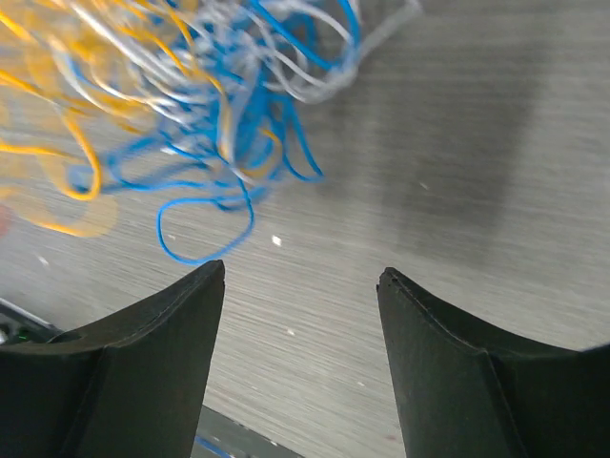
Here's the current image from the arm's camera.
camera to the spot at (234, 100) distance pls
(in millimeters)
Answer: About 166 millimeters.
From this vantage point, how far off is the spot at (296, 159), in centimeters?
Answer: About 16.6 centimeters.
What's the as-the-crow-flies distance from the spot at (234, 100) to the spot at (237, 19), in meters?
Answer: About 0.032 meters.
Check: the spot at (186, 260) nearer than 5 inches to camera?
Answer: No.
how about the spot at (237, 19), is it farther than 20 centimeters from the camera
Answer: No.
